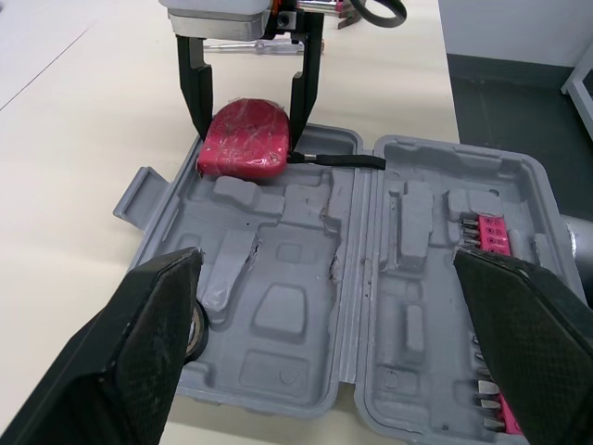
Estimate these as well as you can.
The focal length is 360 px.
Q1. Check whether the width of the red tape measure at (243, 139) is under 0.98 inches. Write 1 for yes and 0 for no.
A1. 0

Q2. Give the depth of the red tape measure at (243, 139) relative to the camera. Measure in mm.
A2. The camera is 240 millimeters from the red tape measure at (243, 139).

